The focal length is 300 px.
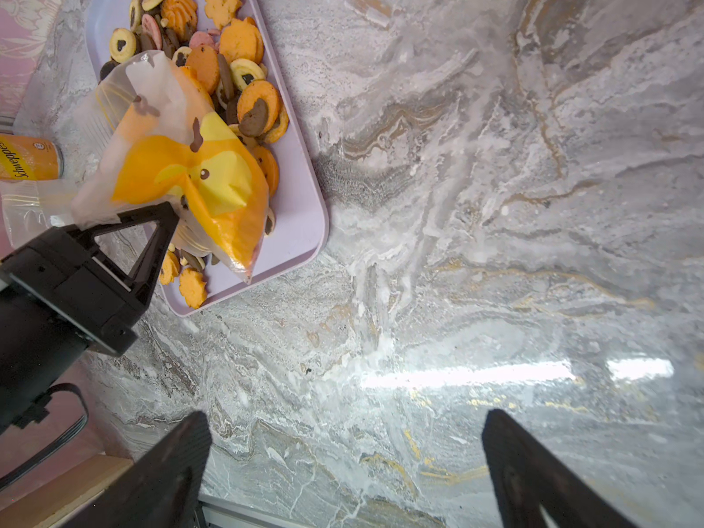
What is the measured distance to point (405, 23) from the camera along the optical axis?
19.4 centimetres

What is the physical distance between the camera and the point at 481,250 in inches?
7.68

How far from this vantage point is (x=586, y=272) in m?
0.17

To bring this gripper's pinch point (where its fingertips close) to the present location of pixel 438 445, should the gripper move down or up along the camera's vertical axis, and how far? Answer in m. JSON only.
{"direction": "down", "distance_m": 0.081}

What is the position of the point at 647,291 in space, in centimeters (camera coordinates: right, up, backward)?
(15.3, -1.3, -16.0)

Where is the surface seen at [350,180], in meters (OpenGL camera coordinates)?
(-0.001, 0.061, -0.232)

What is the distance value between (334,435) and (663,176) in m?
0.29

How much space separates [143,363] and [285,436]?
299 millimetres

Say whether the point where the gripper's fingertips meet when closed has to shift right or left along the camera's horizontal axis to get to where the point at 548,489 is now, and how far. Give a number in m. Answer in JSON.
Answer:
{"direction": "right", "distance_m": 0.048}

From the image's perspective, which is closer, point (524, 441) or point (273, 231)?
point (524, 441)

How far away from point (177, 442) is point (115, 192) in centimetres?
16.8

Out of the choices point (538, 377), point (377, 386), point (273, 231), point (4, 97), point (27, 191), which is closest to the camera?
point (538, 377)

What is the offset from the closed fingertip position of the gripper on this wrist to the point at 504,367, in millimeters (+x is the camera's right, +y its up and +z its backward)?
(102, -14, -104)

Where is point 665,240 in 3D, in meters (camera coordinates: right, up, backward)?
(0.156, 0.011, -0.153)

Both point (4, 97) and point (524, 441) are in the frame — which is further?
point (4, 97)

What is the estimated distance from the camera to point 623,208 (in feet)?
0.52

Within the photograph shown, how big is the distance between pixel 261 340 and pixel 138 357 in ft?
0.98

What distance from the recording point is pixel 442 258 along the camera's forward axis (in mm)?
208

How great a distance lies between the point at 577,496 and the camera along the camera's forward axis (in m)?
0.07

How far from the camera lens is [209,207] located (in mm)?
204

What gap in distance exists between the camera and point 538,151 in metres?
0.17

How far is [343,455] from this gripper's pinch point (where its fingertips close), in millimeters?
221

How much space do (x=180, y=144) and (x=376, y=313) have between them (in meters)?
0.19

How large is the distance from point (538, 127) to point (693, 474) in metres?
0.19

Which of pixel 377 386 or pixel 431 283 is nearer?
pixel 431 283

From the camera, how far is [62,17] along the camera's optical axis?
16.57 inches

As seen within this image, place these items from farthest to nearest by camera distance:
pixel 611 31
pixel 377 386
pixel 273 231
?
pixel 273 231, pixel 377 386, pixel 611 31
